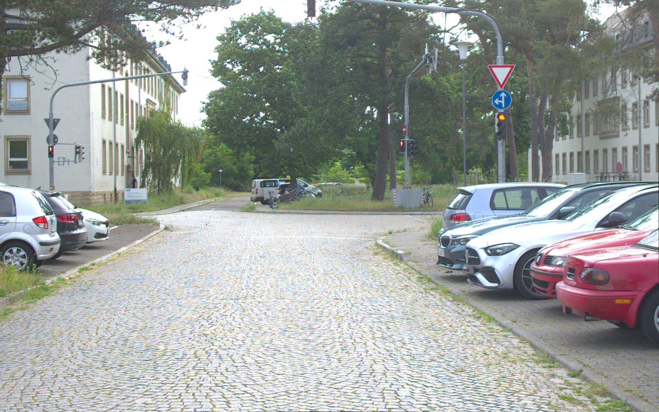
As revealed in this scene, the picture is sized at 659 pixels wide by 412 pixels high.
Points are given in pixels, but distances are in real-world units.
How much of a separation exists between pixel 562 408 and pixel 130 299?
822 centimetres

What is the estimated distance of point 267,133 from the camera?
253ft

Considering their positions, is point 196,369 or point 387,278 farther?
point 387,278

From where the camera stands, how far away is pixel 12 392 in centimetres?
856

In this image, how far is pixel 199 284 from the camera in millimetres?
17115

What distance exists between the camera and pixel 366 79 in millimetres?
65200

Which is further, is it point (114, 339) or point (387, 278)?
point (387, 278)

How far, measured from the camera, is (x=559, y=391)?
352 inches

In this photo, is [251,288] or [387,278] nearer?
[251,288]

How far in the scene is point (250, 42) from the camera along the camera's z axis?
79.1 meters

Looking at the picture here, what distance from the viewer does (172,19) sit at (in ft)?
122

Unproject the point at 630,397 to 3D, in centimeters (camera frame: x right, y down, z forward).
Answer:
(220, 141, 855)

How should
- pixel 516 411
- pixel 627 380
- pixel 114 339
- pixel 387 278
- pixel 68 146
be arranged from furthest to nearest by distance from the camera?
pixel 68 146 → pixel 387 278 → pixel 114 339 → pixel 627 380 → pixel 516 411

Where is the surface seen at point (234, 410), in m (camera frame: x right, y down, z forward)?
(-0.62, 1.38, 7.81)

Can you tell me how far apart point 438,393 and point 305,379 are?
1048 millimetres

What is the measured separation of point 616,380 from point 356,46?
53.5 metres

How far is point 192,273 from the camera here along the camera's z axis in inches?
755

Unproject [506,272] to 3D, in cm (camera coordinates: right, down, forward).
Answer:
(231, 90, 1514)

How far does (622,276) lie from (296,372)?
10.9ft

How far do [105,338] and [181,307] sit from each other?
7.99ft

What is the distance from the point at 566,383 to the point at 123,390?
3468mm

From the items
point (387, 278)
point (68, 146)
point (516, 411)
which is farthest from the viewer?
point (68, 146)

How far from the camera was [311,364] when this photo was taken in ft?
31.8
